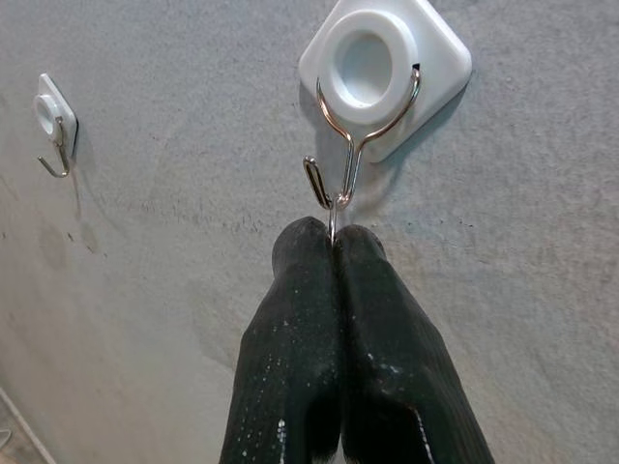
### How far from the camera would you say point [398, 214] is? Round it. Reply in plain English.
The depth of point [398, 214] is 12 centimeters.

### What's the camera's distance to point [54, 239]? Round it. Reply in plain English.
Point [54, 239] has a depth from the camera of 34 centimeters.

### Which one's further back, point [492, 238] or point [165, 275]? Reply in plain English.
For point [492, 238] versus point [165, 275], the deeper object is point [165, 275].

